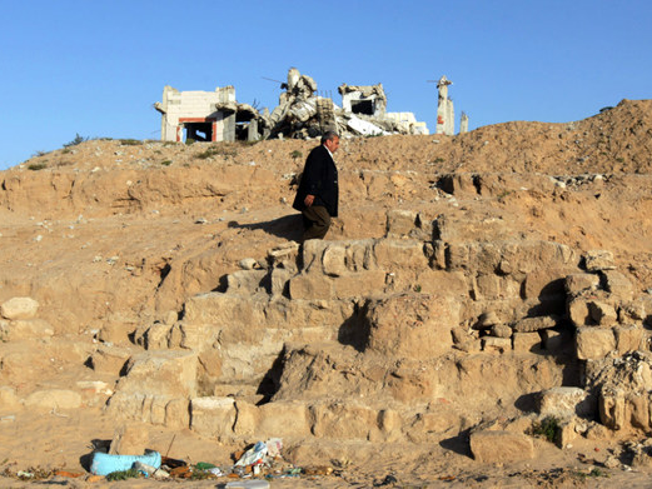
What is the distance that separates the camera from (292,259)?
301 inches

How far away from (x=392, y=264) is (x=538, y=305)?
155 cm

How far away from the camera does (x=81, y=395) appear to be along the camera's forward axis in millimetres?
6659

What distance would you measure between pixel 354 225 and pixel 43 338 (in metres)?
3.67

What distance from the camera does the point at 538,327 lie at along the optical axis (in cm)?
629

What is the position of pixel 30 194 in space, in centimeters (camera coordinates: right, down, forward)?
(-503, -85, 1191)

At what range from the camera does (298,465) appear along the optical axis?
5.71m

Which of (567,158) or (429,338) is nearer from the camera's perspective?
(429,338)

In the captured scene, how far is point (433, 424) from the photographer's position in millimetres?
5850

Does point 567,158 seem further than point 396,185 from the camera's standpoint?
Yes

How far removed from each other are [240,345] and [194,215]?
13.1ft

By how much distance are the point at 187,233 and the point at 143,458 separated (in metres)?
4.32

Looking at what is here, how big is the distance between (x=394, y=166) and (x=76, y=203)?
6.18 metres

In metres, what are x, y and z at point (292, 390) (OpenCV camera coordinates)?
(-0.32, 1.39, 6.50)

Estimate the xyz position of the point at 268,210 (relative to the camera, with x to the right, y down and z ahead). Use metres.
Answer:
(-0.84, -0.49, 10.02)

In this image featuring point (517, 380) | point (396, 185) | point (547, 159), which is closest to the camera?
point (517, 380)

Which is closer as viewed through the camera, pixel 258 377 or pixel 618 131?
pixel 258 377

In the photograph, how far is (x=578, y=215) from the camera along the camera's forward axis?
830 centimetres

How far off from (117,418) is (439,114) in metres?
22.7

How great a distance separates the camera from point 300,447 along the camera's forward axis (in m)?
5.84

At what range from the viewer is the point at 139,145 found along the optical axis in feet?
56.4

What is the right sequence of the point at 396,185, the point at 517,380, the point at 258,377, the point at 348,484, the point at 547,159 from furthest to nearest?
the point at 547,159 → the point at 396,185 → the point at 258,377 → the point at 517,380 → the point at 348,484

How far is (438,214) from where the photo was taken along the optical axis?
7918 mm
